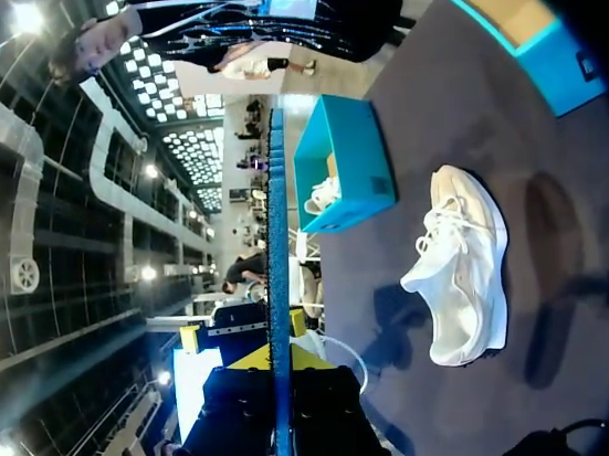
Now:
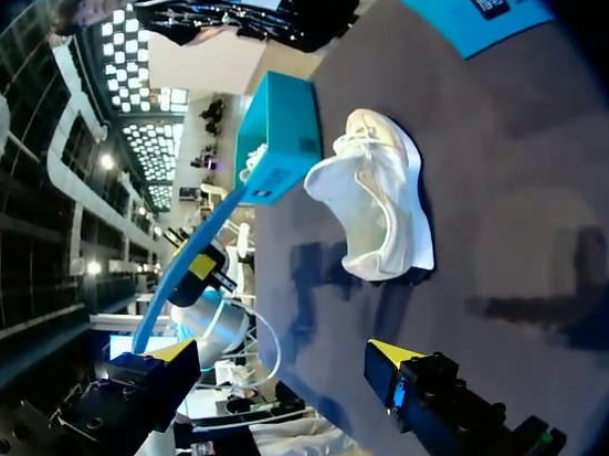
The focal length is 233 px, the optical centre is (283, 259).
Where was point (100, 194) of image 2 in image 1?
[148, 203]
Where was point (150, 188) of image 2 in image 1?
[199, 191]
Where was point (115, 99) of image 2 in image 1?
[149, 112]
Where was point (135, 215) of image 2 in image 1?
[186, 219]
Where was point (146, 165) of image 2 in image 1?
[191, 170]
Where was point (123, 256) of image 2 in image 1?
[177, 260]
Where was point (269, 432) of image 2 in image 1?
hidden
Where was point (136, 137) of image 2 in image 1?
[177, 144]
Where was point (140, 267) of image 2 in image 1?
[196, 269]
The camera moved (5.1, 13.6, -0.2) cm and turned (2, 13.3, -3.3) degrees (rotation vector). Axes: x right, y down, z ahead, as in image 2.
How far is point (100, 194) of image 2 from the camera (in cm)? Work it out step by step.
Match in image 1: (148, 203)
Lens distortion: too large to triangulate
Depth by eye ≈ 526.4 cm
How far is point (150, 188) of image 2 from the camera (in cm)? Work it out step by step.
Match in image 1: (199, 191)
Lens distortion: too large to triangulate
Depth by eye ≈ 655.9 cm
